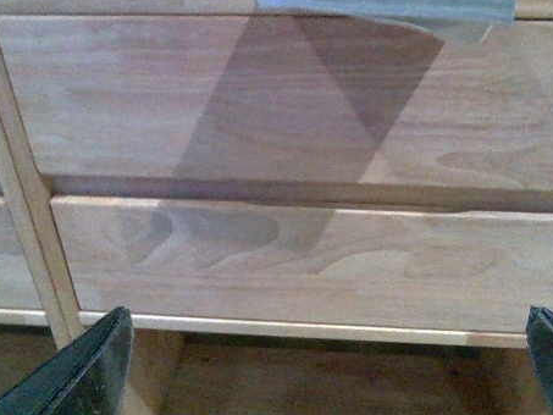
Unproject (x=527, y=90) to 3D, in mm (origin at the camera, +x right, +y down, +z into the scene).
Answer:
(185, -86, 353)

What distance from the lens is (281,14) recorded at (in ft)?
1.14

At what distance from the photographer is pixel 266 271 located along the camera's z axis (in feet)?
1.54

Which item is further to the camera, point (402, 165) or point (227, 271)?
point (227, 271)

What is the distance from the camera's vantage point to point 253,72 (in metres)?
0.37

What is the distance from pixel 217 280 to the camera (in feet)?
1.58

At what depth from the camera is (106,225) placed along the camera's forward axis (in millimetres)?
460

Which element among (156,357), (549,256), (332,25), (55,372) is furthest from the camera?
(156,357)

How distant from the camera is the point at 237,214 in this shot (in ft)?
1.44

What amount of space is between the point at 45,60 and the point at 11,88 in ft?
0.13

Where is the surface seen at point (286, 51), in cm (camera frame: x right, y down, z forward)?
(0.7, -11.4, 35.9)

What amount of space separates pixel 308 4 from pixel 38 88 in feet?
0.74

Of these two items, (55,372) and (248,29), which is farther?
(248,29)

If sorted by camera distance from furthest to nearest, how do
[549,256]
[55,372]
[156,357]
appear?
[156,357] → [549,256] → [55,372]

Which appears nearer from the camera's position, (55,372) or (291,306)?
(55,372)

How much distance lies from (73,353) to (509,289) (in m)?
0.46

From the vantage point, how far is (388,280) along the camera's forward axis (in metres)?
0.46

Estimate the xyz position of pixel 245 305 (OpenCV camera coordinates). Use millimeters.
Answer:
(-31, 101, 498)

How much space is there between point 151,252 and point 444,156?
28.3cm

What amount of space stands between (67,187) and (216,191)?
0.453 feet

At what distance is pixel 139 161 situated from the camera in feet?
1.37

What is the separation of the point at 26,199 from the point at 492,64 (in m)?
0.41

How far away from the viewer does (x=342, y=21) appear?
1.120 ft
